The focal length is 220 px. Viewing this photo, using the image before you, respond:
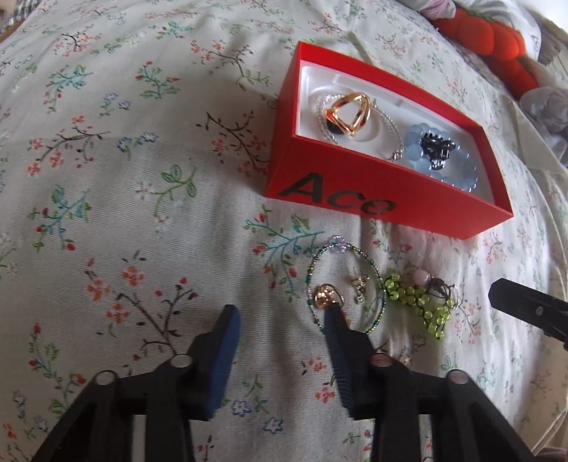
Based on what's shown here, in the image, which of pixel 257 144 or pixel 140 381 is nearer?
pixel 140 381

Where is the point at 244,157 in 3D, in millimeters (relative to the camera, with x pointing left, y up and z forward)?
(26, 51, 156)

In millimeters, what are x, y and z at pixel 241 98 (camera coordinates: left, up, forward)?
(32, 104, 169)

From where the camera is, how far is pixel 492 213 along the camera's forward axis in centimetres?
14.3

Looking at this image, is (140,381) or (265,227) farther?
(265,227)

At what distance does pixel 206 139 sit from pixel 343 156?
0.086m

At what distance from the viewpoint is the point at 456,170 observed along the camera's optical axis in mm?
162

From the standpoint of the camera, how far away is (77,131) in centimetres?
11.8

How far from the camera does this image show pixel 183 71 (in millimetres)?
160

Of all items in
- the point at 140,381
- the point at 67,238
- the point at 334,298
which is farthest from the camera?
the point at 334,298

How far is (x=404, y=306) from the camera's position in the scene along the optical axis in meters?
0.160

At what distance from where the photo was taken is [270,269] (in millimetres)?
141

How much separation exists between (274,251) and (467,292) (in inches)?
6.63

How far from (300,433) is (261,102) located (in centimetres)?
21.7

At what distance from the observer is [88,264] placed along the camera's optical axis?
0.104m

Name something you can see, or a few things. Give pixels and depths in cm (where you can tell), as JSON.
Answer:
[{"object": "chunky gold ring", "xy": [350, 114]}, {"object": "orange plush toy", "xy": [490, 39]}, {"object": "fine silver chain", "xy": [394, 132]}, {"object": "small metal charm", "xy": [359, 286], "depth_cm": 15.5}, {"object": "small gold ring", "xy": [324, 295]}, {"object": "open red cardboard box", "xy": [355, 203], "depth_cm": 15.6}]

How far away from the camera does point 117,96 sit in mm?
135

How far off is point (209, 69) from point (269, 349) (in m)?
0.202
